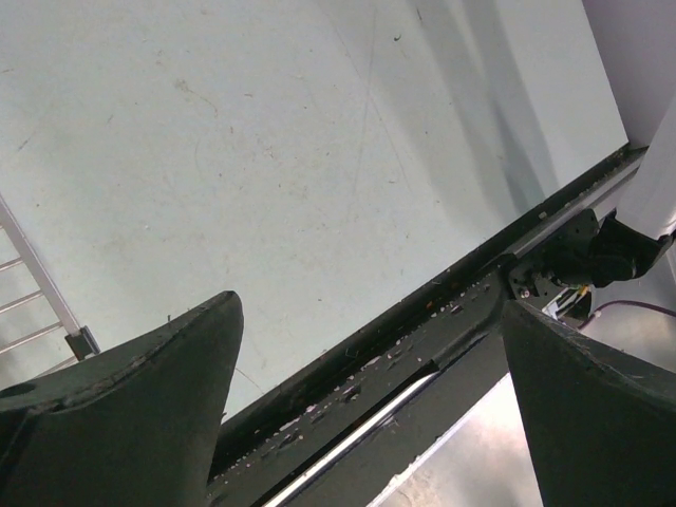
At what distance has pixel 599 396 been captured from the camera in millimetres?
75

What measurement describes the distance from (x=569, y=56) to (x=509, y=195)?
24.9cm

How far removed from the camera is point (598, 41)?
0.655 meters

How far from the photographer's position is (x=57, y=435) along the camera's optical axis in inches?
2.81

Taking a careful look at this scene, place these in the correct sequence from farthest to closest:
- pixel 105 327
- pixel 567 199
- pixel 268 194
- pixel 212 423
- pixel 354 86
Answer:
pixel 567 199 > pixel 354 86 > pixel 268 194 > pixel 105 327 > pixel 212 423

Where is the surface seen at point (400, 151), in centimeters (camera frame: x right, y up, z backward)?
(6.8, 11.0, -48.5)

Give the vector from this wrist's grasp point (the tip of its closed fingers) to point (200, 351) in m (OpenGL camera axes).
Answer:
(-0.046, -0.007, 0.028)

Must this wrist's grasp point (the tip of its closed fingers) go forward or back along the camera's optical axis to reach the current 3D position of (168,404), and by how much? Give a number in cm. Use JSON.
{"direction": "back", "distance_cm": 4.4}

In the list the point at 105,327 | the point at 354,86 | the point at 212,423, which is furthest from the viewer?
the point at 354,86

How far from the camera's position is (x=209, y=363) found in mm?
127

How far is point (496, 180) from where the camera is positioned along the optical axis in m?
0.546

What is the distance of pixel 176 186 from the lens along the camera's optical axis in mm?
384

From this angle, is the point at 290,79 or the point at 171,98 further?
the point at 290,79

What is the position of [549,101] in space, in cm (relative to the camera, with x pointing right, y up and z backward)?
(29.0, 20.8, -59.8)

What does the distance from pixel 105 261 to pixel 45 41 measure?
6.57 inches

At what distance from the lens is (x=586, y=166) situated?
2.059 feet

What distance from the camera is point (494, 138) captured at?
1.796 ft

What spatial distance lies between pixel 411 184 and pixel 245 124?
0.603ft

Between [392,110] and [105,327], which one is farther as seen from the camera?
[392,110]

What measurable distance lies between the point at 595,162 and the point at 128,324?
2.080ft

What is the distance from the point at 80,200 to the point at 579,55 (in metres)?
0.659

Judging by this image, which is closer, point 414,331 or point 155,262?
point 155,262

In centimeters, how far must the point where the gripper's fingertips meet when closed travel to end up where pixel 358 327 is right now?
30.8

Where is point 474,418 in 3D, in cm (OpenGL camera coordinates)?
(15.7, -18.9, -50.5)

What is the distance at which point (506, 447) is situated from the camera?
0.524 metres

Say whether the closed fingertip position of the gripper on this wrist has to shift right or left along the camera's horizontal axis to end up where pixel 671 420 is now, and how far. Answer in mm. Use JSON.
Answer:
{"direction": "right", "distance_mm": 33}

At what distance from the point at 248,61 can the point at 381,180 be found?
0.552 ft
